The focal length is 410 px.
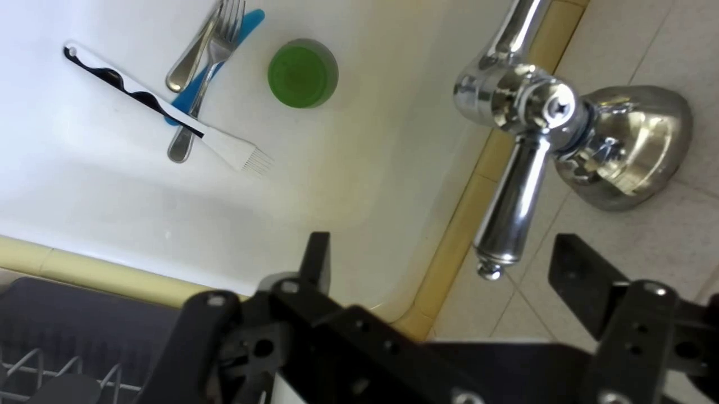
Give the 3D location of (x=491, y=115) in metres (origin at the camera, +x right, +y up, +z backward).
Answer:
(0.056, 0.038, -0.179)

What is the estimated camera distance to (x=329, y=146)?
0.526 m

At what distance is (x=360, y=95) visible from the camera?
507 mm

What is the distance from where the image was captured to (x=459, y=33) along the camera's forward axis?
483 mm

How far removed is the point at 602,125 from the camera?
21.9 cm

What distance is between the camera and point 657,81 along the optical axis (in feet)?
0.768

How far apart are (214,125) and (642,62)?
435 millimetres

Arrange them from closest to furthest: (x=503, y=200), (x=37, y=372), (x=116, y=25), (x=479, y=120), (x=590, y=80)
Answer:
(x=503, y=200) < (x=479, y=120) < (x=590, y=80) < (x=37, y=372) < (x=116, y=25)

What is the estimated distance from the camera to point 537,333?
26.6 cm

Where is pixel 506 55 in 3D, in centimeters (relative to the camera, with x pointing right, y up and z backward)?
(6.8, 7.1, -19.7)

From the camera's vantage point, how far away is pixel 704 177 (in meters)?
0.193

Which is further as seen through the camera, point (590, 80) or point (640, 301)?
point (590, 80)

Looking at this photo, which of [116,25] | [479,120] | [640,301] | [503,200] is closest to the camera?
[640,301]

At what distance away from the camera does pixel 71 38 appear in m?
0.453

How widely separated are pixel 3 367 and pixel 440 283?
35.8 centimetres

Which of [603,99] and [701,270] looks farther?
[603,99]

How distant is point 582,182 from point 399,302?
247 mm

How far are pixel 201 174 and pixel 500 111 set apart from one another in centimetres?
44.0

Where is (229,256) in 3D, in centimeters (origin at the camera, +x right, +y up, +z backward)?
(-15.4, -6.2, -47.8)

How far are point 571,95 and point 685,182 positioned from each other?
9.8 cm

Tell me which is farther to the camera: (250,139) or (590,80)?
(250,139)

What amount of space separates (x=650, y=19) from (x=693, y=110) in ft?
0.267

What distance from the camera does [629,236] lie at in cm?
22.1
